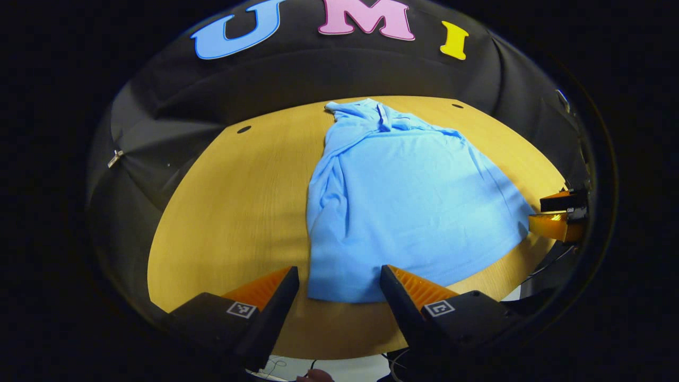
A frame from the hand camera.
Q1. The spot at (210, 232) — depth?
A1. 18.1 centimeters

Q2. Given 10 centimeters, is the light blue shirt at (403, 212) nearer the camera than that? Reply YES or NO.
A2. NO

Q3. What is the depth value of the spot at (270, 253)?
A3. 15.8 centimeters

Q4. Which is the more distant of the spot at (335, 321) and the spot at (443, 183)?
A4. the spot at (443, 183)

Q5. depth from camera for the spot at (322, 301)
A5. 12.2 centimeters

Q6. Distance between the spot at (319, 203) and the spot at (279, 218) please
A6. 5.3 centimeters

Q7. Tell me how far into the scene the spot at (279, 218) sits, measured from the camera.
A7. 19.1 centimeters

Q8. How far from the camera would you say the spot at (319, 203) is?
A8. 19.8 centimeters

